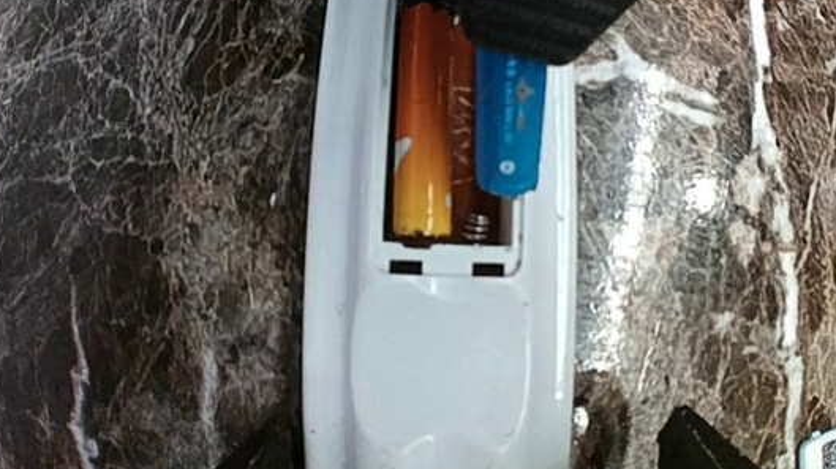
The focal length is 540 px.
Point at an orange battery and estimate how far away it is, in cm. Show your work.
Pixel: (422, 182)
Endpoints: (422, 5), (422, 236)
Span in pixels = 236 − 5 = 231 px
Actual span ≈ 4.1 cm
Distance = focal length × actual span / span in pixels = 540 × 4.1 / 231 = 9.6 cm
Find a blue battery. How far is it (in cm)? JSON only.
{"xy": [509, 82], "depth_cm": 7.6}
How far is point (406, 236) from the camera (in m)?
0.088
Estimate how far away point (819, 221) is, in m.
0.122
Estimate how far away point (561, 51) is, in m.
0.065
